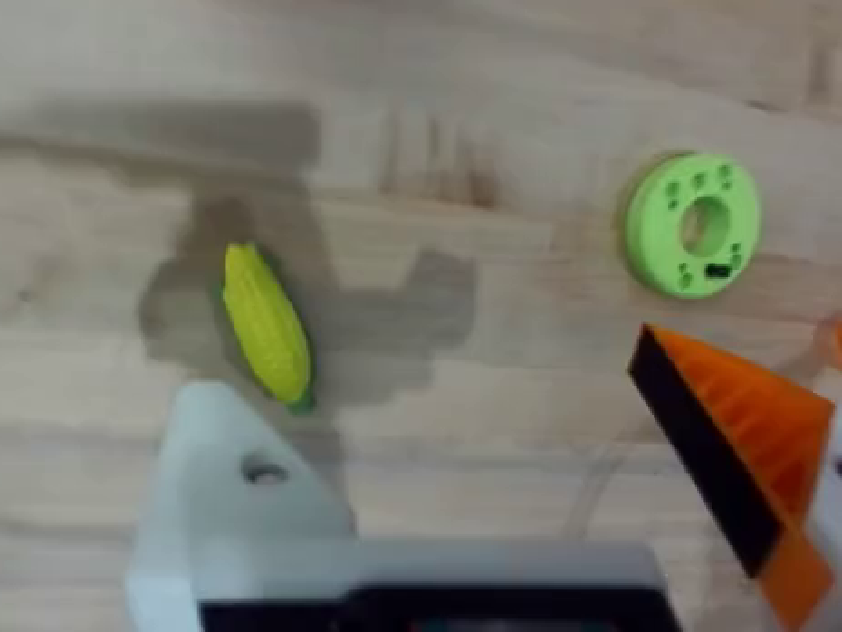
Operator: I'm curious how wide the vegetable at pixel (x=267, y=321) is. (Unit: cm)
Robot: About 3.6 cm.
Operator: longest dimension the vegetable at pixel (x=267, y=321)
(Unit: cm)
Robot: About 9.8 cm.
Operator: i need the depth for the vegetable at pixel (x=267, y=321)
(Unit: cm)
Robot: About 33.3 cm.
